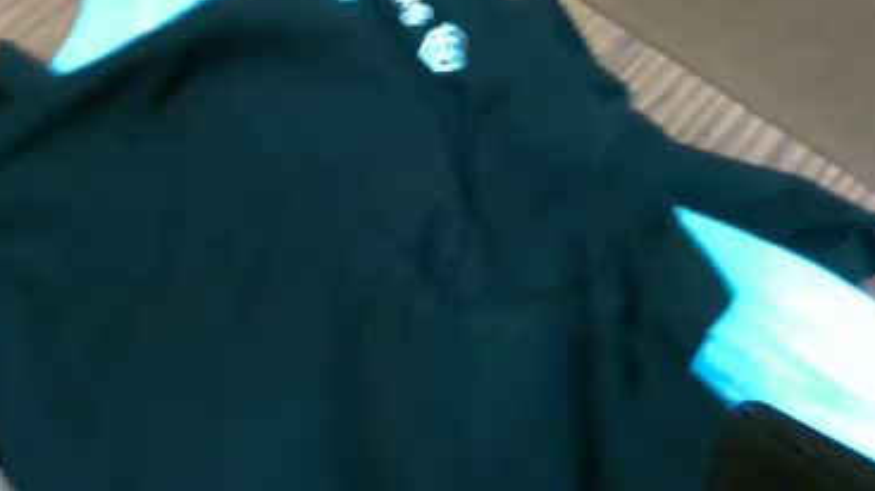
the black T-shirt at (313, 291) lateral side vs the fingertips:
left
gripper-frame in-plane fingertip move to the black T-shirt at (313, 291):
0.01 meters to the left, 0.08 meters down
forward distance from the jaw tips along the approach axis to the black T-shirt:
0.15 meters
